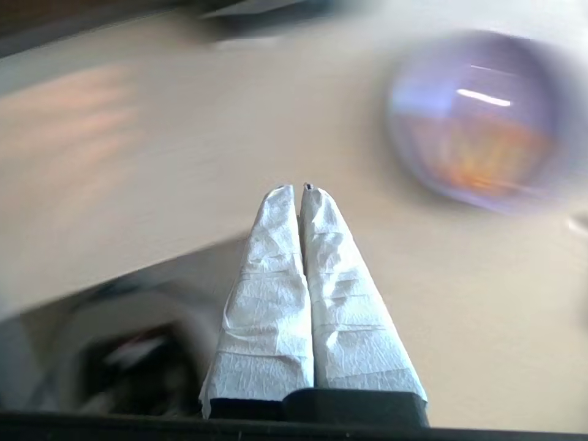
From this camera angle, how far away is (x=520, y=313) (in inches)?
17.91

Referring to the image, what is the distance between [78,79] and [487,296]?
1.663 feet

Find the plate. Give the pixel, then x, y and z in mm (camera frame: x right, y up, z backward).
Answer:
(475, 122), at (196, 107, -449)

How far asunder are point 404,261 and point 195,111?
280mm

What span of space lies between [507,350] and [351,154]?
0.275 meters

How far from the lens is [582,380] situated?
1.510ft

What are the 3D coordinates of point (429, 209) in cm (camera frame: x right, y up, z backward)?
(14.7, 1.2, -44.9)

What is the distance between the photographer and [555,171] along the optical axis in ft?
1.507

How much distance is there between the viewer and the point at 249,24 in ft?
1.398

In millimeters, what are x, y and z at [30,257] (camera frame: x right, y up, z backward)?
(-290, -41, -407)

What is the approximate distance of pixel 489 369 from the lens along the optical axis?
0.451 meters

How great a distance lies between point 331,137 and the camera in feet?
1.427

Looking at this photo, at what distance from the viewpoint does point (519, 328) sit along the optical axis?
1.490 feet

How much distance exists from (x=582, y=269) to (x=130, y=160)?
51.1 centimetres

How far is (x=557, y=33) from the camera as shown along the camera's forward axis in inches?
17.90
